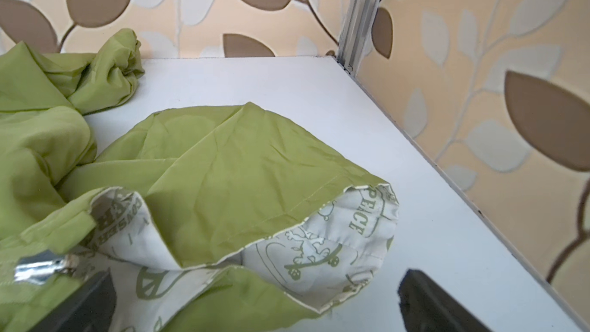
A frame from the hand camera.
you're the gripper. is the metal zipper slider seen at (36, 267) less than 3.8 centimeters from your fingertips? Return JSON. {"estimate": false}
